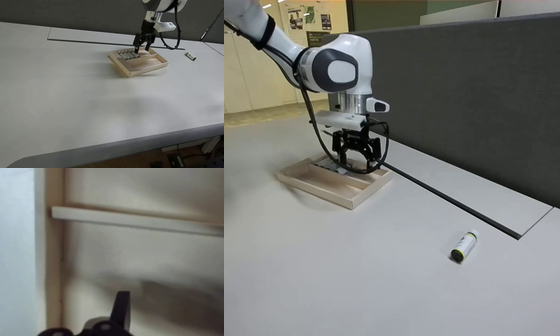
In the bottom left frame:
How far does the spot at pixel column 66, row 170 lie from the point of view of this shot? Round it. Answer: about 17 cm
Depth estimate for the spot at pixel column 94, row 267, please. Round it. Answer: about 18 cm
Depth estimate for the spot at pixel column 95, row 238, please. Round it. Answer: about 18 cm
How far is it from the spot at pixel column 72, row 314 over to the spot at pixel column 1, row 278? Round it. Answer: about 5 cm
Which is farther from the spot the photo was taken from, the spot at pixel column 1, row 278 or the spot at pixel column 56, row 189? Answer: the spot at pixel column 1, row 278
